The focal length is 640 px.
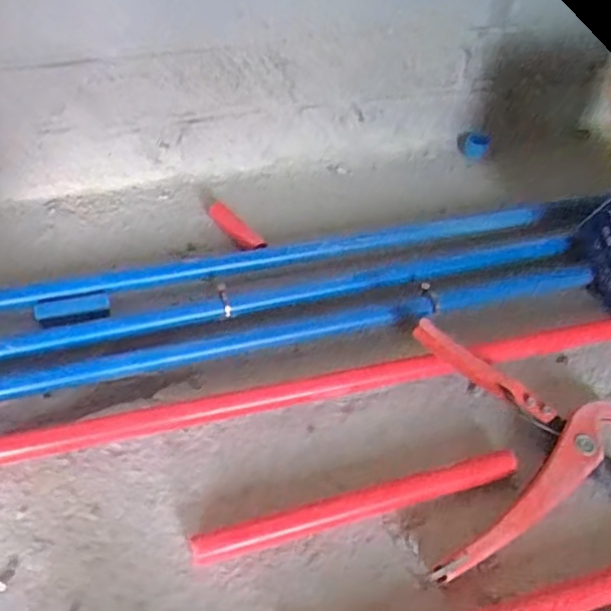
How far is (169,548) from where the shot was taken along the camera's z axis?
0.433m

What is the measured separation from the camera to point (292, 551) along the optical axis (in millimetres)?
433

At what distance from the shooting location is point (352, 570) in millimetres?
430

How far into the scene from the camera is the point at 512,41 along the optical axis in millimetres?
736

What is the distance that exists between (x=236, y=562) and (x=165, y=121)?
1.456 ft

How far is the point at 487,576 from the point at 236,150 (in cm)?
49.2

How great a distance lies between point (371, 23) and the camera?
72.4 cm

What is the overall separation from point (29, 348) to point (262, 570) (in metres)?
0.266

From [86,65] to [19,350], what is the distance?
274mm

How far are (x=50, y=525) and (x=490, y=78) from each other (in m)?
0.654

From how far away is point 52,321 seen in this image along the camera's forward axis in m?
0.552

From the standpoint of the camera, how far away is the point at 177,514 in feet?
1.481

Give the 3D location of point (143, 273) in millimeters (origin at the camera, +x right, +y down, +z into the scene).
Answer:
(-150, -29, 590)

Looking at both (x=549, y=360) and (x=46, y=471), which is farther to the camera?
(x=549, y=360)

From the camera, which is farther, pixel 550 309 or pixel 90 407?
pixel 550 309

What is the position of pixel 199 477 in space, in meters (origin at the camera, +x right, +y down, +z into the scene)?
(-0.079, 0.128, 0.473)

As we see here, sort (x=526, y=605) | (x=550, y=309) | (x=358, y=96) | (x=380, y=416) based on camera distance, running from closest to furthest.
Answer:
1. (x=526, y=605)
2. (x=380, y=416)
3. (x=550, y=309)
4. (x=358, y=96)

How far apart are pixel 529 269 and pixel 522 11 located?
30.1 centimetres

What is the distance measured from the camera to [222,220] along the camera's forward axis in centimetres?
66.4

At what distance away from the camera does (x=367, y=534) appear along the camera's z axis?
1.475 feet

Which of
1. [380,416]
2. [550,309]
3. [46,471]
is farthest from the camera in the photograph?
[550,309]

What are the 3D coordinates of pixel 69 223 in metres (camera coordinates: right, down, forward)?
(-0.246, -0.086, 0.666)
